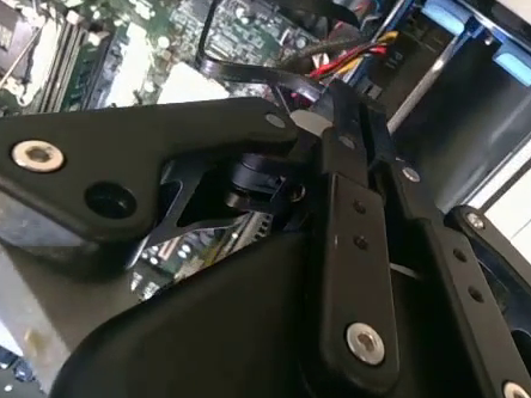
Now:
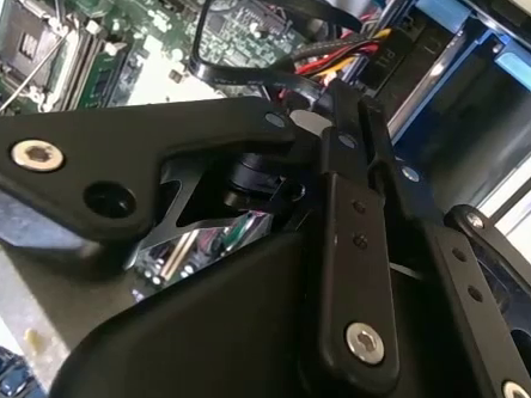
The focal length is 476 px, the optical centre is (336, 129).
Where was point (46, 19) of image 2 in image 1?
[19, 9]
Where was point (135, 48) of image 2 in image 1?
[118, 36]
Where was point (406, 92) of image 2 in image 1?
[409, 87]
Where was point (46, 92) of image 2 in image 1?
[25, 83]
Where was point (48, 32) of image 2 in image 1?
[23, 23]
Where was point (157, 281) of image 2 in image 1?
[154, 261]
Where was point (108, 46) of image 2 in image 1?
[90, 36]
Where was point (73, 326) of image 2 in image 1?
on the gripper
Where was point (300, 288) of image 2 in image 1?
on the gripper
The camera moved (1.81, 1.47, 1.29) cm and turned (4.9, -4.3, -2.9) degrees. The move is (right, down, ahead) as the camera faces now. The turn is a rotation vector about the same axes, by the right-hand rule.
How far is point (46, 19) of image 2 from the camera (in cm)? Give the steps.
Match in image 1: (19, 9)
Lens distortion: small
Without the rotation = (19, 9) rotated by (-4.9, 4.3, 2.9) degrees = (78, 42)
Parallax in x = 78 − 46 = 32 px
Pixels from centre = 78 − 336 = -258 px
Depth = (focal length × move right − pixels from centre × move ahead) ÷ parallax = (476 × 1.81 − (-258) × 1.29) ÷ 32 = (861.56 − (-332.82)) ÷ 32 = 1194.38 ÷ 32 = 37.3 cm
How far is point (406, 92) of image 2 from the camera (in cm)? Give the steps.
Match in image 1: (409, 87)
Lens distortion: small
Without the rotation = (409, 87) rotated by (-4.9, 4.3, 2.9) degrees = (447, 132)
Parallax in x = 447 − 406 = 41 px
Pixels from centre = 447 − 336 = 111 px
Depth = (focal length × move right − pixels from centre × move ahead) ÷ parallax = (476 × 1.81 − 111 × 1.29) ÷ 41 = (861.56 − 143.19) ÷ 41 = 718.37 ÷ 41 = 17.5 cm
